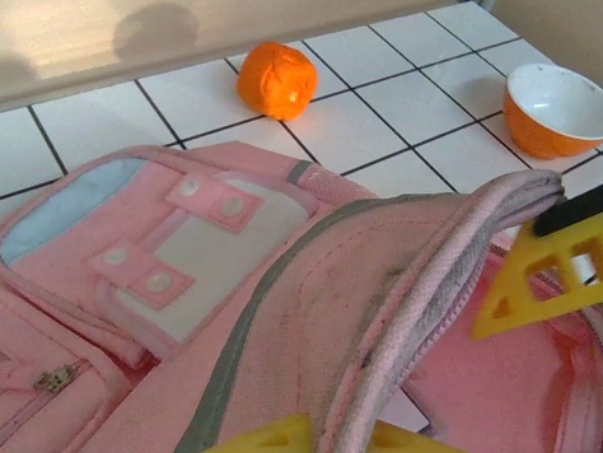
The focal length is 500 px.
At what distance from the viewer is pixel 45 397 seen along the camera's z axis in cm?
28.8

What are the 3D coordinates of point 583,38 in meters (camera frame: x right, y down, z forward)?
(0.372, -0.247, 0.668)

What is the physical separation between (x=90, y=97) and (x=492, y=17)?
0.542m

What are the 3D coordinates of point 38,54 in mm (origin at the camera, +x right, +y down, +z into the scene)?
(-242, -158, 475)

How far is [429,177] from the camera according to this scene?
48.1 cm

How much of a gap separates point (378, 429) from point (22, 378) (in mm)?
284

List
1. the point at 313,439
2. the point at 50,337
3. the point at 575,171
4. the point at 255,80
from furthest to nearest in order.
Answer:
the point at 575,171, the point at 255,80, the point at 50,337, the point at 313,439

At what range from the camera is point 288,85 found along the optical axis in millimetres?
462

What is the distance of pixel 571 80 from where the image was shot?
0.533 metres

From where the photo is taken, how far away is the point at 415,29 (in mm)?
652

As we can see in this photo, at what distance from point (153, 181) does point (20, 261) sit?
0.372 ft

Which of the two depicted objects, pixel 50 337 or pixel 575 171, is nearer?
pixel 50 337

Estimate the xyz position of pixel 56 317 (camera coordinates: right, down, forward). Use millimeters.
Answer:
(-159, 59, 326)

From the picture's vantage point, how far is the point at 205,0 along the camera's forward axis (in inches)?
21.21

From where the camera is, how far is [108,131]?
45.6 centimetres

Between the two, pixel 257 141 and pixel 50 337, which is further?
pixel 257 141

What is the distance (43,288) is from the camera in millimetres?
337

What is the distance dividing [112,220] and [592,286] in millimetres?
336

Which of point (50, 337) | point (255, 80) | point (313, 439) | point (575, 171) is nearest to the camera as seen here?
point (313, 439)

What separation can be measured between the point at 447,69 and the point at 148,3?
0.339 m

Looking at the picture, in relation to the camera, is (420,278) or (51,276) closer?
(420,278)

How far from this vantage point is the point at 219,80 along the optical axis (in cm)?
52.5

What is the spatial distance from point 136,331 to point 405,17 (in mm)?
544
